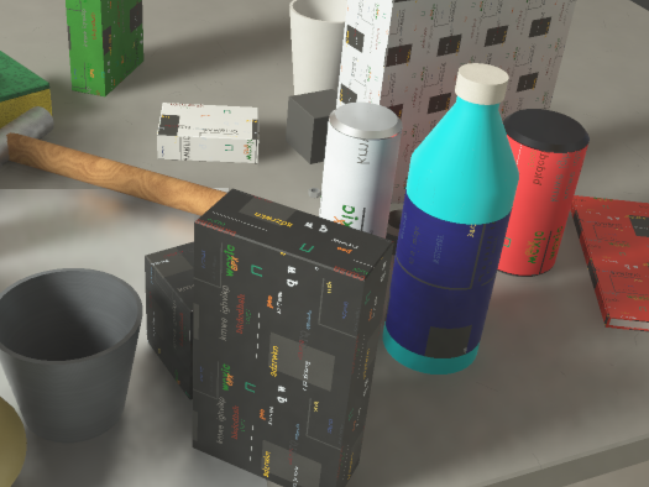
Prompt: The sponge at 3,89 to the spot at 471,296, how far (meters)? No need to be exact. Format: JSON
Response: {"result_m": 0.49}

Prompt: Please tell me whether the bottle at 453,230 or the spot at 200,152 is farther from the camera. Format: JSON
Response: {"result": "spot at 200,152"}

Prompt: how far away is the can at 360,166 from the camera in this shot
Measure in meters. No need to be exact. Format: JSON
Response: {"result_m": 0.65}

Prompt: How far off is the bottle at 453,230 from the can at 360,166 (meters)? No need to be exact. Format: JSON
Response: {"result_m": 0.11}

